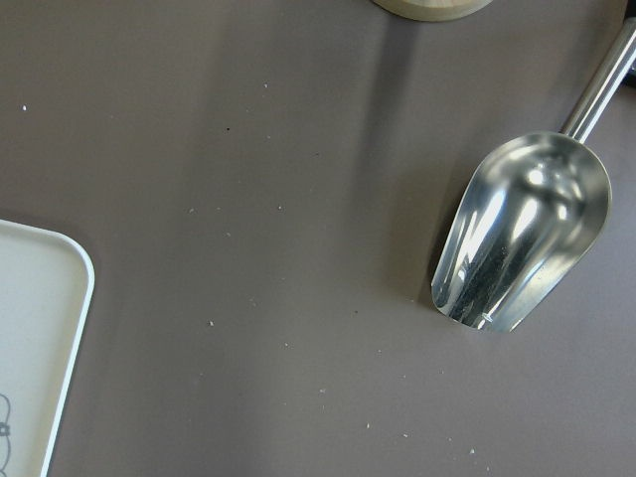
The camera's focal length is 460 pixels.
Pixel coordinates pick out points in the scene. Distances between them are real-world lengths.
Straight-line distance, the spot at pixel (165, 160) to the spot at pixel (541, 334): 12 in.
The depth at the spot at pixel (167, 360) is 13 in.
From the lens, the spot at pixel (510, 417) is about 14 in away.
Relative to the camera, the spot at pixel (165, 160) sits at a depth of 13 in.
